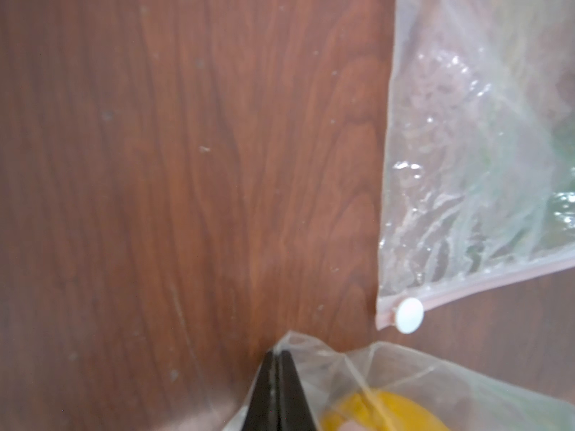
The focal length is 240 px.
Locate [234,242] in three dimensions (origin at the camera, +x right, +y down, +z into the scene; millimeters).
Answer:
(-19, 9, 84)

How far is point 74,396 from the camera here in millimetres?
71

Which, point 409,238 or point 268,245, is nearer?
point 268,245

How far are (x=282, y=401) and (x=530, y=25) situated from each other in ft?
0.596

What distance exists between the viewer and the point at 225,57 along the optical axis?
0.243 feet

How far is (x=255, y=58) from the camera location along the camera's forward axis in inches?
3.05

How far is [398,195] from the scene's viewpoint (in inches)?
4.20

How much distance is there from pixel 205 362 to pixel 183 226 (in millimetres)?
48

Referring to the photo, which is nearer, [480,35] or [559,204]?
[480,35]

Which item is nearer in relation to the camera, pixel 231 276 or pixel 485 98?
pixel 231 276

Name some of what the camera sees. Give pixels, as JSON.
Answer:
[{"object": "pear", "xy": [387, 410]}, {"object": "bag", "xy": [425, 377]}]

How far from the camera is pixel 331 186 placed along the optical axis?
0.311ft

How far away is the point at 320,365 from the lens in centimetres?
10.5

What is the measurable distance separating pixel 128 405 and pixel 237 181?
0.079m

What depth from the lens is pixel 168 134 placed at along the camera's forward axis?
7.1cm

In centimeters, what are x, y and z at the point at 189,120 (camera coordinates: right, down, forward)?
(-3.0, -2.7, 7.3)

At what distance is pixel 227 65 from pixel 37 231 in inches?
2.70

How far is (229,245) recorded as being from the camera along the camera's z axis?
83 millimetres
